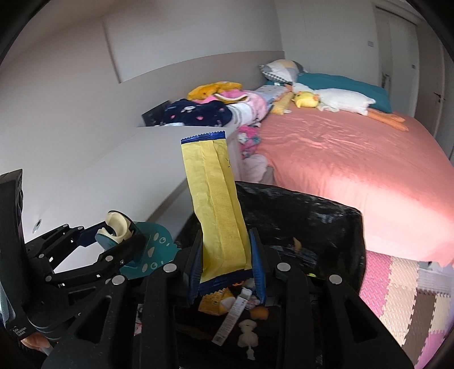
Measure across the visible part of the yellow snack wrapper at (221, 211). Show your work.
Physical span ≈ 3.3 cm
Edges: (195, 214), (241, 209)
Span in pixels = √((241 - 195)² + (214 - 209)²) = 46 px
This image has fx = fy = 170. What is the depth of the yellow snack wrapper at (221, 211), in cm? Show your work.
Distance = focal length · physical span / span in pixels = 170 · 3.3 / 46 = 12.2 cm
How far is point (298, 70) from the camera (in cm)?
145.2
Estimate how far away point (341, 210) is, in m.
0.288
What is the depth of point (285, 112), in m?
1.125
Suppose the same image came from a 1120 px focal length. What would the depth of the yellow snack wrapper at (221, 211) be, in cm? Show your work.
Distance = focal length · physical span / span in pixels = 1120 · 3.3 / 46 = 80.3 cm
